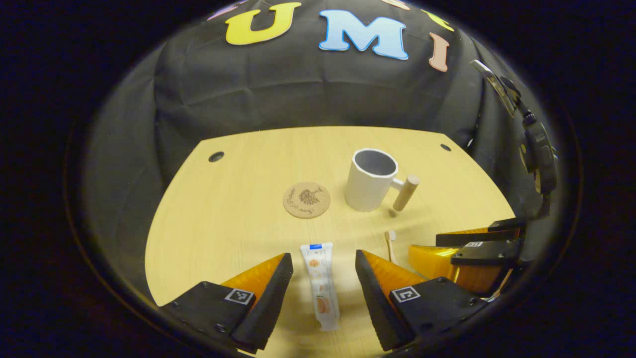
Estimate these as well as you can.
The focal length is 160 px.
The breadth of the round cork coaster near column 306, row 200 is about 0.09 m.
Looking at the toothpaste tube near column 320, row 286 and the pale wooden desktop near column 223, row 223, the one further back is the pale wooden desktop.
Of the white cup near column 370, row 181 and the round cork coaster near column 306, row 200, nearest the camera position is the white cup.
